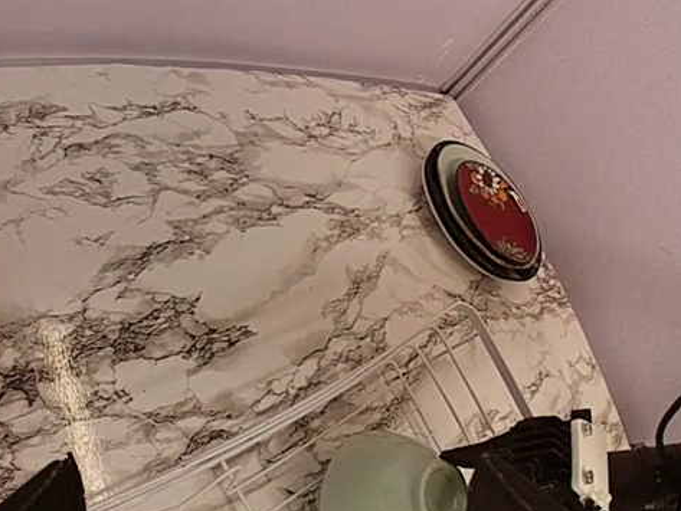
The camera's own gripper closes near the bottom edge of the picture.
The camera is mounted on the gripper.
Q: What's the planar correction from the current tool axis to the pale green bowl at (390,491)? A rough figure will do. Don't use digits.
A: Seventy-eight millimetres right, then one hundred eighty millimetres down
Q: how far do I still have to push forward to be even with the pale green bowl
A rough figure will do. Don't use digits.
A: One hundred twenty-five millimetres
